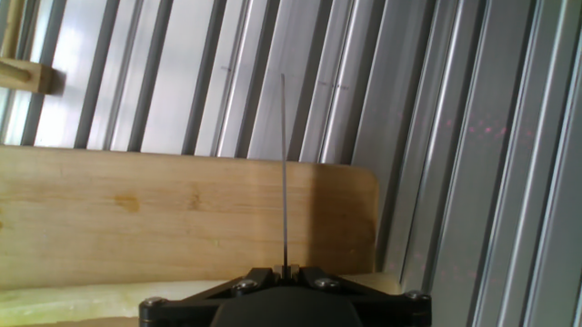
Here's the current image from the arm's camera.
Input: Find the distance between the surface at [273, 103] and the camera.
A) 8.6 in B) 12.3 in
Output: B
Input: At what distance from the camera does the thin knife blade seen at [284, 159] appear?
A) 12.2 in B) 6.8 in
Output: A
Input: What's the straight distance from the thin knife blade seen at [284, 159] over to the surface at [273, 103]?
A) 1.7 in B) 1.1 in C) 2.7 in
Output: A
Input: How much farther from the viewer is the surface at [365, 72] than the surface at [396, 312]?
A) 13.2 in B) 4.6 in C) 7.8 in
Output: C
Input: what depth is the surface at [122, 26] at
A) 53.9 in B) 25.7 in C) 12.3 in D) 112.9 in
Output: C
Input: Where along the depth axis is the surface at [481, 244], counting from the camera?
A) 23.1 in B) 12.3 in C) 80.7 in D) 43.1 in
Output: B
